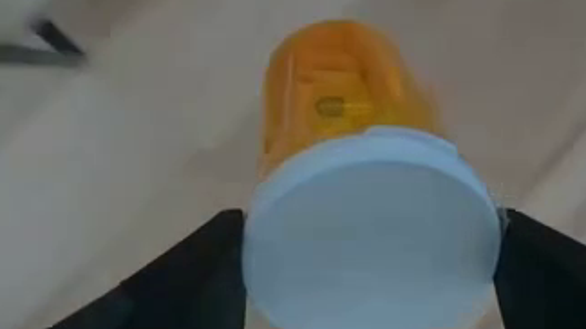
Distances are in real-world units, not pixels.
Give me the direct distance from the point at column 187, row 98 to the point at column 89, row 150. -> 6.8 cm
Tell me the distance between the camera and the point at column 170, row 37. -> 37.2 cm
Measure how far the point at column 170, row 37 and the point at column 40, row 190 are from each other. -> 12.4 cm
Depth estimate for the point at column 89, row 150, please. -> 37.1 cm
Which one is more in the foreground, the point at column 40, row 190 or the point at column 500, row 197? -> The point at column 40, row 190
what's the real distance the point at column 217, row 190 to the point at column 274, row 181 -> 30.2 cm
